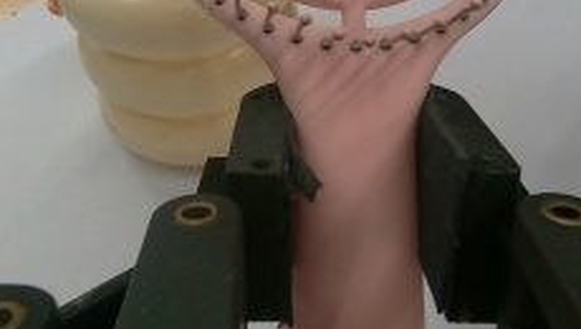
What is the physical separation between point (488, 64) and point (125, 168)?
0.21 meters

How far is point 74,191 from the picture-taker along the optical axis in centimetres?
26.7

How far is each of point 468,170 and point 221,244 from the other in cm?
3.3

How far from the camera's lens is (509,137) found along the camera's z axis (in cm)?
27.4

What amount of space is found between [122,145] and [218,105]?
7.3 cm

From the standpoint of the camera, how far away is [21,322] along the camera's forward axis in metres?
0.06

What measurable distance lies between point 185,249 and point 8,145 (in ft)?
0.85

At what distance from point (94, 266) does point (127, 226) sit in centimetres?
2.3

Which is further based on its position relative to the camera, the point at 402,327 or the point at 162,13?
the point at 162,13

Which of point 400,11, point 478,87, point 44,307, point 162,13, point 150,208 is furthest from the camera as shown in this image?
point 400,11

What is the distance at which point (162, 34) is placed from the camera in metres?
0.21

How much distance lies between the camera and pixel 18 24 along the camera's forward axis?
1.186 feet

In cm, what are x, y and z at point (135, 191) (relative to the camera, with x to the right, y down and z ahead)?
(-7.4, 1.2, 26.5)

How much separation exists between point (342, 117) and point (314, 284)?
0.03 m

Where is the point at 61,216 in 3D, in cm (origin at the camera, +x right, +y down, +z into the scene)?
(-10.6, 2.4, 25.7)

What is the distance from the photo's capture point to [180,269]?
0.07m

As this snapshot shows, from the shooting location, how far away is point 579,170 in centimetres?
25.9

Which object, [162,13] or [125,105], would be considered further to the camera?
[125,105]

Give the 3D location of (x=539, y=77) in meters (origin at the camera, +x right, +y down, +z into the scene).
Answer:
(0.139, -0.049, 0.301)

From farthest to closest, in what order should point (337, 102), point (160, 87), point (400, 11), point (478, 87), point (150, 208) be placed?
point (400, 11), point (478, 87), point (150, 208), point (160, 87), point (337, 102)

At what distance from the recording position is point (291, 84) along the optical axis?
9.2cm

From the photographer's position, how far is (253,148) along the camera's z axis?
0.08 m

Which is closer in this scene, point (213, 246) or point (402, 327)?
point (213, 246)
